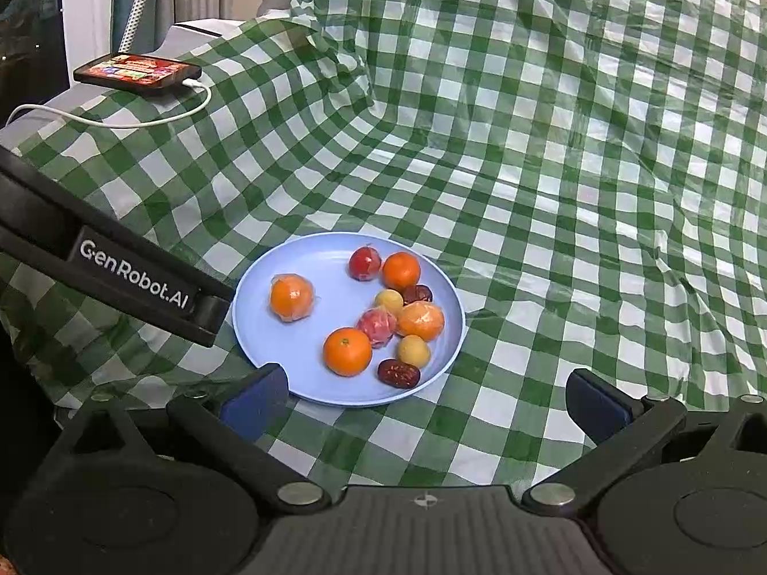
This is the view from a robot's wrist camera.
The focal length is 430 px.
Along the camera's depth axis, is the dark date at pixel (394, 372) closer or farther than the green checked cloth at pixel (642, 170)?

closer

Does the orange fruit at pixel (346, 351) have a width smaller than 2 in?

Yes

Horizontally in the photo, is the path from the green checked cloth at pixel (642, 170) to the phone to the right or to the left?

left

Picture-wise, is the blue plate at pixel (321, 256) up or down from the phone?

down

To end up at the blue plate at pixel (321, 256), should the phone be nudged left or right?

right

Which way, left or right, should the orange fruit at pixel (346, 351) be dragged across the image to reach the green checked cloth at pixel (642, 170)?

right

